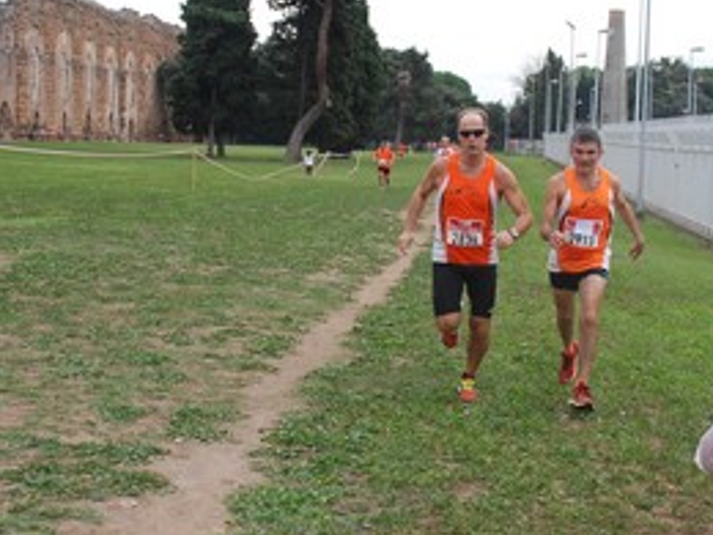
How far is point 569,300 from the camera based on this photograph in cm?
807

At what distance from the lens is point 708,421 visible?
7456 millimetres

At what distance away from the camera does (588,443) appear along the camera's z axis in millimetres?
6749

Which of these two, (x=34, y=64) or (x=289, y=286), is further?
(x=34, y=64)

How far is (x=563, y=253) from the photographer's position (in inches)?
311

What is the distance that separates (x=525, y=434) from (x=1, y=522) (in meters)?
3.01

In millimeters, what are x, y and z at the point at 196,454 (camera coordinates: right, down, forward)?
(-807, 937, 6258)

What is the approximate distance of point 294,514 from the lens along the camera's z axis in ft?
17.4

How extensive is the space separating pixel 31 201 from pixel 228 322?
38.4 feet

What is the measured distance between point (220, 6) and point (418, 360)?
54.4 meters

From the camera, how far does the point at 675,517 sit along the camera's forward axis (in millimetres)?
5488

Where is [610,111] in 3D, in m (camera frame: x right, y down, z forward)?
(13.38, -8.25, 64.70)

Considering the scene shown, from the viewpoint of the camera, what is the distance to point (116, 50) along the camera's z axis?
223 feet

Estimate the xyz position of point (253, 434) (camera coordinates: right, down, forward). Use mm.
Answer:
(-557, 906, 6733)

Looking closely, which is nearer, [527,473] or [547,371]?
[527,473]

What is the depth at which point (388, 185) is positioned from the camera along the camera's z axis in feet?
119

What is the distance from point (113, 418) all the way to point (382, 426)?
4.91 feet

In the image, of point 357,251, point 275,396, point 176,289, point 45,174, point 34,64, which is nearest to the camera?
point 275,396

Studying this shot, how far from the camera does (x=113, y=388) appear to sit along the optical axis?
7.62 meters

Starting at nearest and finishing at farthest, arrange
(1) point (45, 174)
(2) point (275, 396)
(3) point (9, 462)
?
(3) point (9, 462) < (2) point (275, 396) < (1) point (45, 174)

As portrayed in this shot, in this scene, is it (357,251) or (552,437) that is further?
(357,251)

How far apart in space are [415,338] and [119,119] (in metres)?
60.9

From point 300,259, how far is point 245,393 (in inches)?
308
